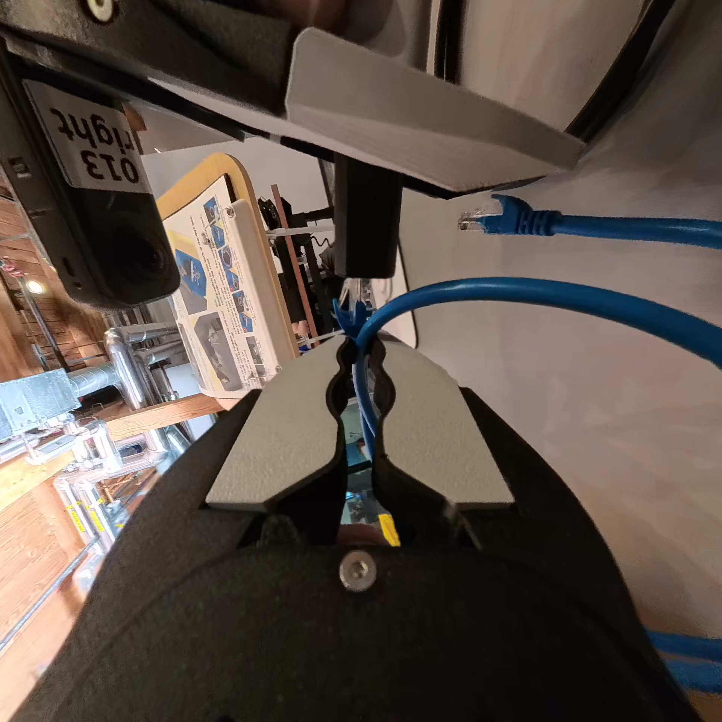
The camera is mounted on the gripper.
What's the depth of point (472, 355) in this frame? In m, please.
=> About 0.258 metres.
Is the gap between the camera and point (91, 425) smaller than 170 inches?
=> Yes.
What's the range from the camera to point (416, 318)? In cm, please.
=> About 37.0 centimetres.
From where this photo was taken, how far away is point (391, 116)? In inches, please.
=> About 2.5 inches.
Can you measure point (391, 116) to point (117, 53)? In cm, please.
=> About 5.7 centimetres.
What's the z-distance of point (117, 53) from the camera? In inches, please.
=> About 2.4 inches.
